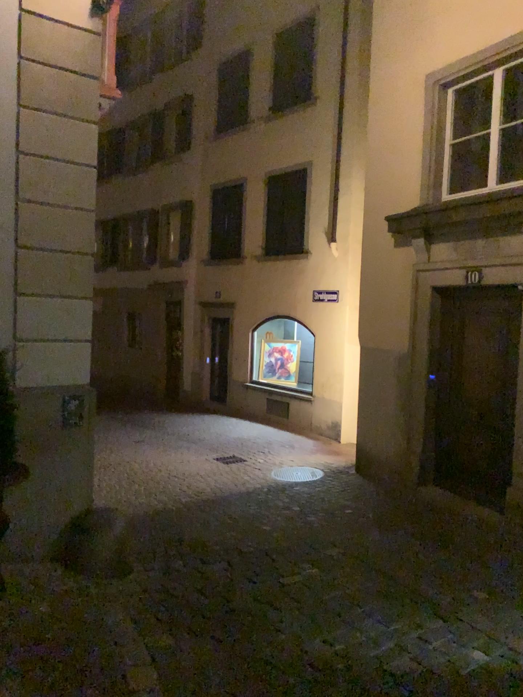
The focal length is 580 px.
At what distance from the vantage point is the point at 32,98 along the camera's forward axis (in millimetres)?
3902

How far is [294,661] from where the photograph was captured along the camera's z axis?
307 centimetres

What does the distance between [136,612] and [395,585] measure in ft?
5.81

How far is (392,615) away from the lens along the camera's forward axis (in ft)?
11.9

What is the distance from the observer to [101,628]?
3.31m

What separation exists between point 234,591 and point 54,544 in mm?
1317

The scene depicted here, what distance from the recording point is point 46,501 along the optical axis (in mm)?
4012

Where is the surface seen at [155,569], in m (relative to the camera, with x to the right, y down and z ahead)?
(-0.78, 1.68, 4.28)

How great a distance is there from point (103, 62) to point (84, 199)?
38.9 inches

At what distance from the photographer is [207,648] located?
318cm

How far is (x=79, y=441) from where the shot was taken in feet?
14.0

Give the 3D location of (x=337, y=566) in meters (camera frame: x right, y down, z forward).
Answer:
(0.58, 1.70, 4.38)

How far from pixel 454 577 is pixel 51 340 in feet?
10.9

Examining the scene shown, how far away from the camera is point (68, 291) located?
4156 mm

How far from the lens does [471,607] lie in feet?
12.3

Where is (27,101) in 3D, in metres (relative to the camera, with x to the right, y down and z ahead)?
(-1.56, -1.61, 3.88)
